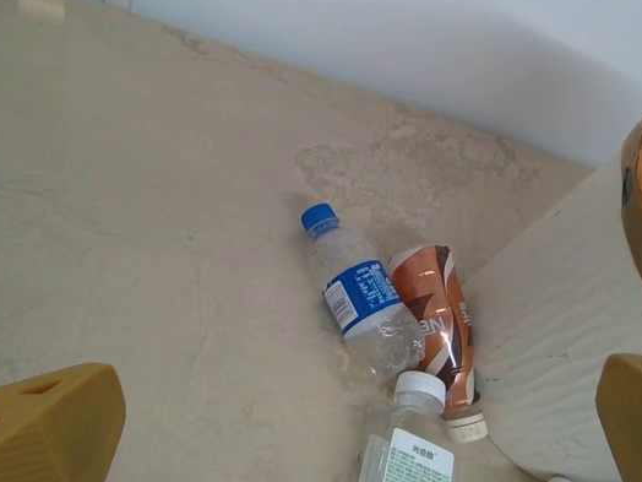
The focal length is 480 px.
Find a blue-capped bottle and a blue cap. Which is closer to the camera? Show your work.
Blue-capped bottle: pixel (382, 334), depth ~ 36.6 cm
Blue cap: pixel (320, 214), depth ~ 42.5 cm
Compare the depths: 36.6 < 42.5
Answer: blue-capped bottle
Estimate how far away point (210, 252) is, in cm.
39.7
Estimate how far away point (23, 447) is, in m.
0.070
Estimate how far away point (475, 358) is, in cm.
41.3
